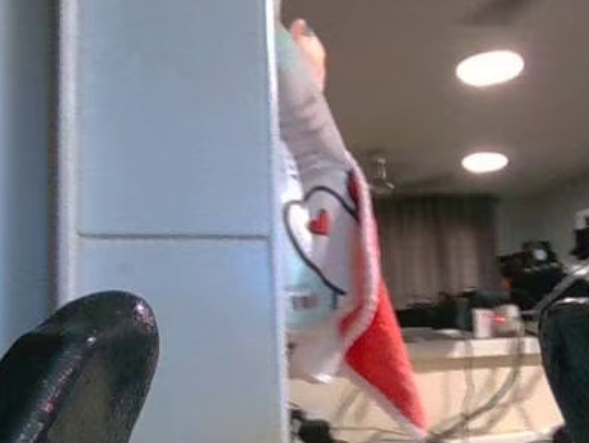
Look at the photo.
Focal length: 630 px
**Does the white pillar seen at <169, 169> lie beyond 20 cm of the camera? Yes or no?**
yes

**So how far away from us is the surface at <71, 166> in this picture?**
41.9 cm

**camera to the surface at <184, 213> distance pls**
42.9 cm

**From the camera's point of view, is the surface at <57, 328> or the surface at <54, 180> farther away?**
the surface at <54, 180>

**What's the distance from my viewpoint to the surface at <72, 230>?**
41.4 cm

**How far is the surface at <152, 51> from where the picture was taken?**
44.5 cm

